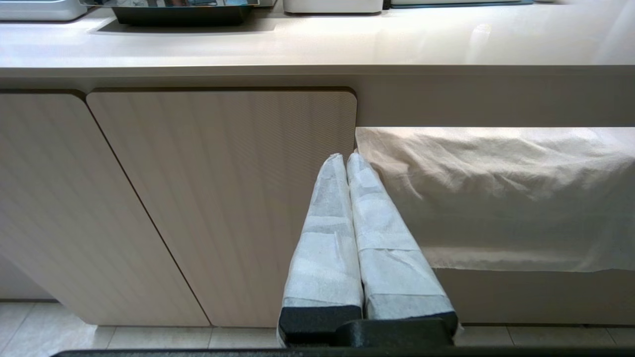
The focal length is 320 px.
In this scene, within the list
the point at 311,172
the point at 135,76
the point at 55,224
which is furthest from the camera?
the point at 55,224

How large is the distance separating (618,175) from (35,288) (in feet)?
5.843

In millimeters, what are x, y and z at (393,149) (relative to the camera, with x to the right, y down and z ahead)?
(184, -81, 799)

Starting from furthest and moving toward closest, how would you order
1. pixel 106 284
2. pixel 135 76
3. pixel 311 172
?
pixel 106 284 > pixel 311 172 > pixel 135 76

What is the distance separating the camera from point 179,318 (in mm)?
1034

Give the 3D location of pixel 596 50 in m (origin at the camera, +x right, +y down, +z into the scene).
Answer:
(0.416, -0.198, 0.481)

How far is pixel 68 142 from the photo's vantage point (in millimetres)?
543

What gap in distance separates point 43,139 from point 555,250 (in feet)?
3.669

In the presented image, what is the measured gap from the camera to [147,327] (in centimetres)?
109.5

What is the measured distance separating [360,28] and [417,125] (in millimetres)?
199

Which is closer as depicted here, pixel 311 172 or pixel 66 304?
pixel 311 172

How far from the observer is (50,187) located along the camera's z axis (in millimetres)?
627

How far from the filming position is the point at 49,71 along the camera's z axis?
0.456m

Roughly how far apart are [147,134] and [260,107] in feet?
0.651

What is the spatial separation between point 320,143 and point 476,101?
0.811ft

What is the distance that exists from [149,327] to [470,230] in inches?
42.27

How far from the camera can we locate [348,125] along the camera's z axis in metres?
0.508

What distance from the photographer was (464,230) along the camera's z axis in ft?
2.674

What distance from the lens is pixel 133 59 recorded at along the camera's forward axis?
0.467 m

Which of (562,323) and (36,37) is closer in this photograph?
(36,37)

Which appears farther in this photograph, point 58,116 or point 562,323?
point 562,323

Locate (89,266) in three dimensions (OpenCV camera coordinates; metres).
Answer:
(-0.601, 0.221, 0.834)

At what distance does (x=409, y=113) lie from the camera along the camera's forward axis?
509 mm
